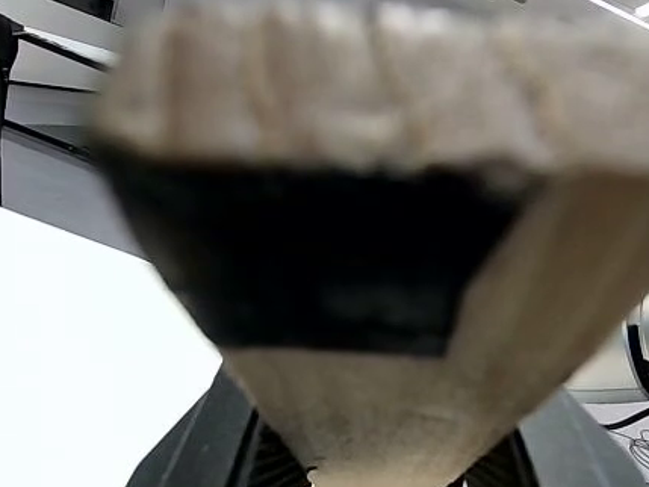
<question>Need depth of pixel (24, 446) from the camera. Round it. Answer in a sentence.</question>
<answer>It's about 32 centimetres away.</answer>
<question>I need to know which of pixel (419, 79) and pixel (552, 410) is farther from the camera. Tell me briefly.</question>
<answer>Farther: pixel (552, 410)</answer>
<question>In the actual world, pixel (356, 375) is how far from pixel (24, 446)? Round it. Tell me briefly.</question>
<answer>approx 37 centimetres</answer>
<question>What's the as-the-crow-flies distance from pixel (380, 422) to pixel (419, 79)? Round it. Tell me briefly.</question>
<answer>Best guess: 4 centimetres.</answer>
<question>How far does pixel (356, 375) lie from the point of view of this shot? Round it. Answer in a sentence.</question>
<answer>Pixel (356, 375) sits about 4 centimetres away.</answer>
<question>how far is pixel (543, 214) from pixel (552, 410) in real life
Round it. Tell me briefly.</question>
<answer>Somewhere around 5 centimetres.</answer>
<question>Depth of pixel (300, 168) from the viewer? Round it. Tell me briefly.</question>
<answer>3 centimetres or so.</answer>
